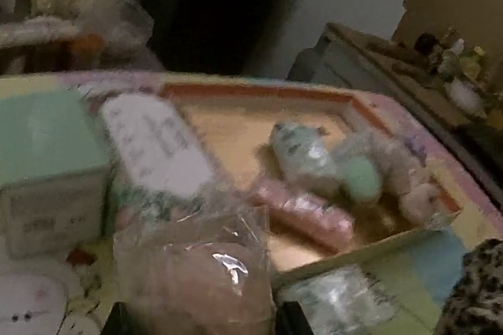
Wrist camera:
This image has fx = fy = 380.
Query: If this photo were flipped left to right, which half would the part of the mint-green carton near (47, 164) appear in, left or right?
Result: right
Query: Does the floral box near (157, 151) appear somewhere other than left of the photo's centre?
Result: no
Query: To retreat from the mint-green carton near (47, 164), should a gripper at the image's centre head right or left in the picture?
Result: right
